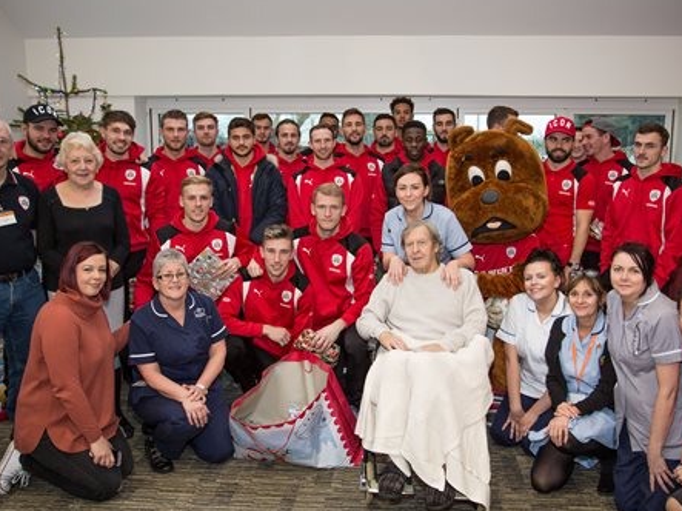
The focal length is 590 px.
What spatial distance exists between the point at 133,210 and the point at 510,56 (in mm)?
3449

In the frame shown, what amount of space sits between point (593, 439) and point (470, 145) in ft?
5.19

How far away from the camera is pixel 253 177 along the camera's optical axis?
3.92 meters

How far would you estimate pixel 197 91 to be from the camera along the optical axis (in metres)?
5.46

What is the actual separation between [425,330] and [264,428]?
0.87 m

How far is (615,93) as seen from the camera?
5104mm

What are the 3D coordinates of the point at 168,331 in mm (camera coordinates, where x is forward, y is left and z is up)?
(2860, 806, -357)

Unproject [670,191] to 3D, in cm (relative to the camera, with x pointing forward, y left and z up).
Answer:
(321, -184, 36)

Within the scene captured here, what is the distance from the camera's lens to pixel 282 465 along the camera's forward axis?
2.92m

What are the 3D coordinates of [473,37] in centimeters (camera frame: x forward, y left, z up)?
(515, -117, 192)

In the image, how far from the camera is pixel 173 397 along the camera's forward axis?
9.38 feet

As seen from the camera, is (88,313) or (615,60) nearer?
(88,313)

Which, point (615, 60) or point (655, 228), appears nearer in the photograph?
point (655, 228)

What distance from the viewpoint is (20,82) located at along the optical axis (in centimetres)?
554

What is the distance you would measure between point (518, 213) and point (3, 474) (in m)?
2.69

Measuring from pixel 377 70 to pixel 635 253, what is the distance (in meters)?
3.45

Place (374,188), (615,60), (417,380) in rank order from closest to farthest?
(417,380) < (374,188) < (615,60)

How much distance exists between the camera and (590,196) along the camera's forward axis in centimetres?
351

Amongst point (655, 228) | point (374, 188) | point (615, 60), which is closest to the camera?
point (655, 228)

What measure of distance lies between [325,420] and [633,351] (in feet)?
4.62

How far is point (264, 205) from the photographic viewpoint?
3.90 meters

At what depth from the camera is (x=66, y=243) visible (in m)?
2.99

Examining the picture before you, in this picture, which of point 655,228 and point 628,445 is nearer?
point 628,445
